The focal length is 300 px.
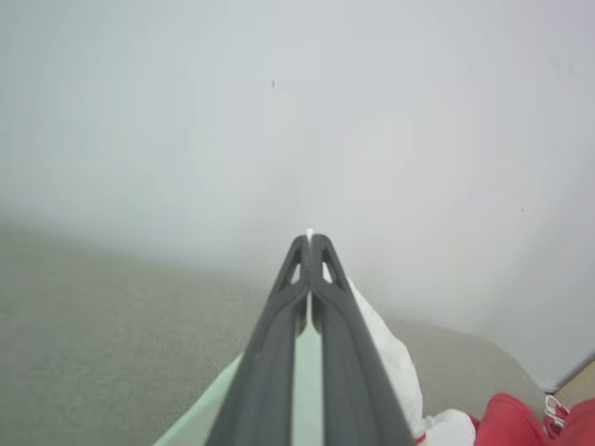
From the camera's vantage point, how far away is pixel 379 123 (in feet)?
1.609

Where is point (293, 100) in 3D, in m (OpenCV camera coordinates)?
(-0.006, -0.182, 0.453)

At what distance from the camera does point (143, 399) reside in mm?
220

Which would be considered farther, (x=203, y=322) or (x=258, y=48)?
(x=258, y=48)

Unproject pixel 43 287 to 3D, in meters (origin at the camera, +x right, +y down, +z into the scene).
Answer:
(-0.231, 0.059, 0.268)

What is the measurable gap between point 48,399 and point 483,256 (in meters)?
0.767

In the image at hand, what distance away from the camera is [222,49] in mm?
407

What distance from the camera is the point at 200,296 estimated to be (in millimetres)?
353

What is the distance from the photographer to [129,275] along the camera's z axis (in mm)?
332

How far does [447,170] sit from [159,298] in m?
0.517

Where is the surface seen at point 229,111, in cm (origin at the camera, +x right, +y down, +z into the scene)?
(-9.9, -16.1, 44.3)

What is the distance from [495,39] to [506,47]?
0.085 ft

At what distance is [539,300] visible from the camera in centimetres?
78.3

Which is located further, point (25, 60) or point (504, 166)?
point (504, 166)

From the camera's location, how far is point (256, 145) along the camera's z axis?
1.553 ft

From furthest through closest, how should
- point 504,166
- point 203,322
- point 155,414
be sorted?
point 504,166 > point 203,322 > point 155,414

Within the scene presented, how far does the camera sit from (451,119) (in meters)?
0.506

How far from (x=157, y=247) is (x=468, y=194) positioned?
0.594 m

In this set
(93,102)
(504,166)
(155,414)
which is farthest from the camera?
(504,166)

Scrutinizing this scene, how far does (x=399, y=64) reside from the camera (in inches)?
17.76

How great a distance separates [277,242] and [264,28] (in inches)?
13.13

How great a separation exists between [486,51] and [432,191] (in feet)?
0.783

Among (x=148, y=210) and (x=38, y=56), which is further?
(x=148, y=210)
